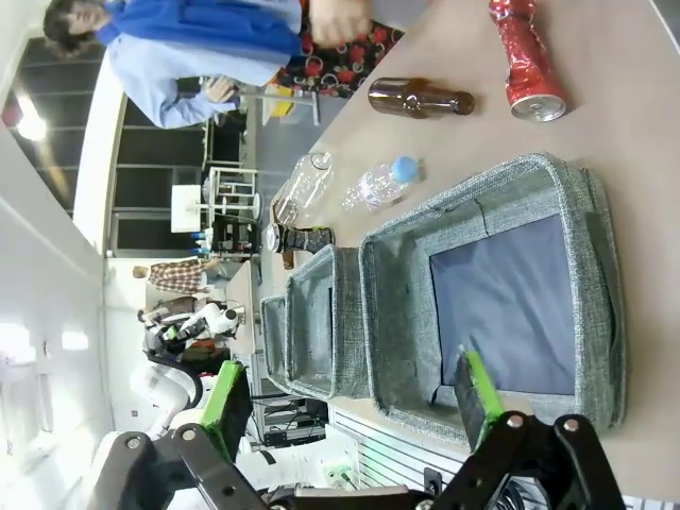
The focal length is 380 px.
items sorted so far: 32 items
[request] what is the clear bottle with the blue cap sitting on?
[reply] it's sitting on the table, next to the baskets.
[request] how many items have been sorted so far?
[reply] 32 items
[request] Estimate the camera's range to the spot at pixel [188, 254]. No need to be exact.
[reply] 5.76 m
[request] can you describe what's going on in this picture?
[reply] the photo is turned sideways and shows a table with a row of grey fabric baskets, plus some bottles and cans beside them. a gripper with green-tipped fingers reaches in over the nearest basket. people and other robot equipment are visible in the room behind.
[request] Could you estimate how far the basket at [511, 304] is from the camera? No need to be exact.
[reply] 0.35 m
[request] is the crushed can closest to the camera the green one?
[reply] no, that can is red
